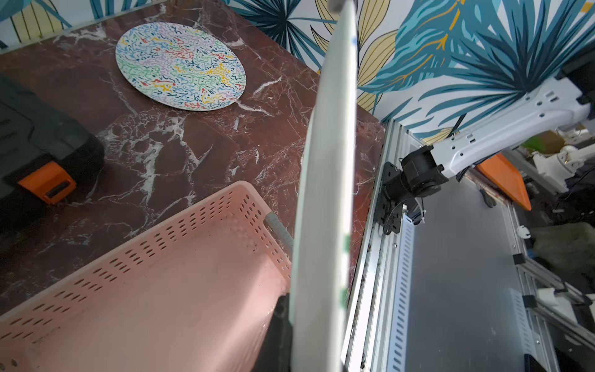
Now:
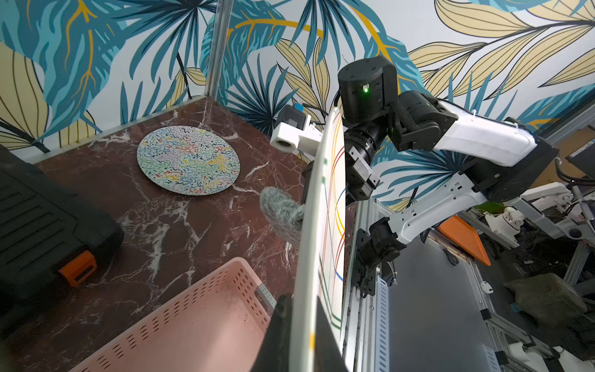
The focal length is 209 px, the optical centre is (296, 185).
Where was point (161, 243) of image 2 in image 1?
[154, 163]
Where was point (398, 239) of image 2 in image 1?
[443, 172]
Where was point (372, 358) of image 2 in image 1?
[391, 294]
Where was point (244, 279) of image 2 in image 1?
[251, 207]
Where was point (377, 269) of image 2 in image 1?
[404, 206]
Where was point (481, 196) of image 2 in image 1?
[587, 110]
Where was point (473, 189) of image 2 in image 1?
[579, 100]
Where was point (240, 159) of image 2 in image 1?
[246, 71]
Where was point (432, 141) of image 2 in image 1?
moved
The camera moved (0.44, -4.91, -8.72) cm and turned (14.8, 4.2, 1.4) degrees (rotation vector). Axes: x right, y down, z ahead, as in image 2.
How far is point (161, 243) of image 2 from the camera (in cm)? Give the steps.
Match in image 1: (154, 163)
Lens distortion: small
Corrected for the turn = (154, 163) rotated by (-14.8, -4.2, -1.4) degrees = (129, 222)
Disparity in x = 129 - 161 = -32 px
Pixels from centre = 129 - 296 = -167 px
Depth = (focal length * move right - pixels from centre * move ahead) / disparity = (209 * 0.44 - (-167) * (-8.72)) / (-32) = (91.96 - 1456.24) / (-32) = -1364.28 / (-32) = 42.6 cm
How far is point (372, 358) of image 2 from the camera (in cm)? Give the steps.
Match in image 1: (391, 294)
Lens distortion: small, but non-square pixels can throw off triangulation
Estimated depth ~ 46.2 cm
